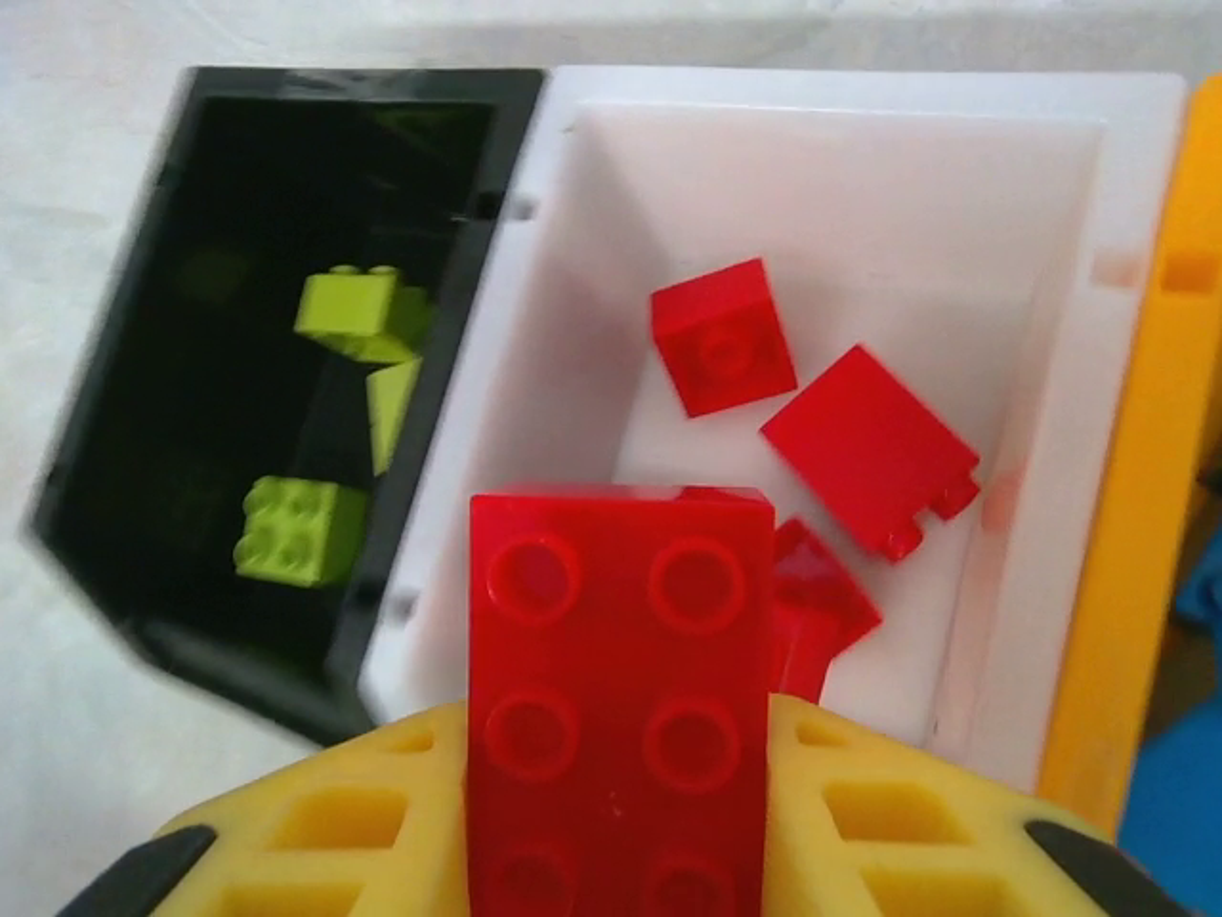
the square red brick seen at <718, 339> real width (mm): 31
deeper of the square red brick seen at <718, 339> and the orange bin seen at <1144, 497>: square red brick
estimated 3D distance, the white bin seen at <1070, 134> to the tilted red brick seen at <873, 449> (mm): 71
